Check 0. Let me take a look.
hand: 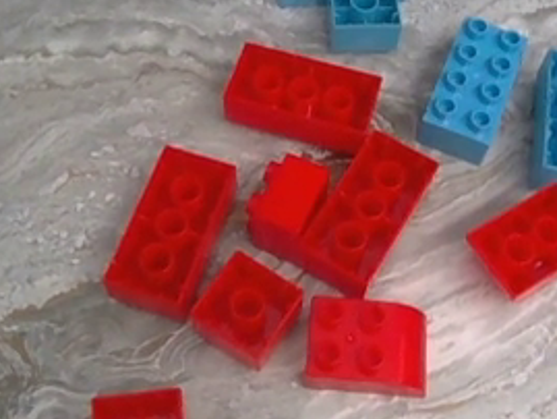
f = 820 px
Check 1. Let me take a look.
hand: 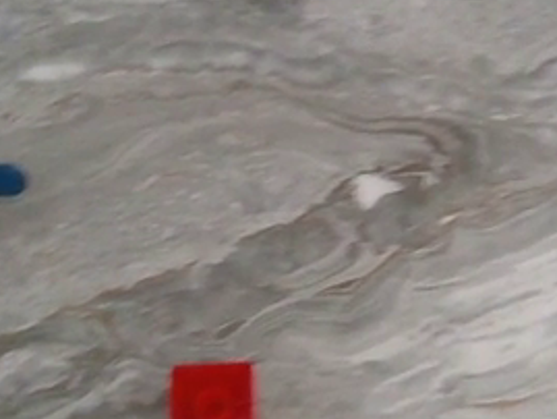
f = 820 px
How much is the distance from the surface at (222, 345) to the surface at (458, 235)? about 0.116 m
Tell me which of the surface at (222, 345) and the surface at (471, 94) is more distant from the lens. the surface at (471, 94)
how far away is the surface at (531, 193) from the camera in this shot about 0.375 m
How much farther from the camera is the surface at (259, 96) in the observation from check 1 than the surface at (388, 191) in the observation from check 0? 0.081 m
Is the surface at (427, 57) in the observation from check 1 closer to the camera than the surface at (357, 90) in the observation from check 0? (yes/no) no
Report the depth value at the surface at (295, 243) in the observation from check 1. about 0.367 m
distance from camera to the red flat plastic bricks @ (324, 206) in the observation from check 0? about 0.326 m
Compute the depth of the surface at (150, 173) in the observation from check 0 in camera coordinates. about 0.358 m
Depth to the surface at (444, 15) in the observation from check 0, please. about 0.400 m
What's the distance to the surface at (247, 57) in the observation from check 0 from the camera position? about 0.360 m
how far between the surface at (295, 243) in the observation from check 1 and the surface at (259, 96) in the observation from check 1 about 0.087 m
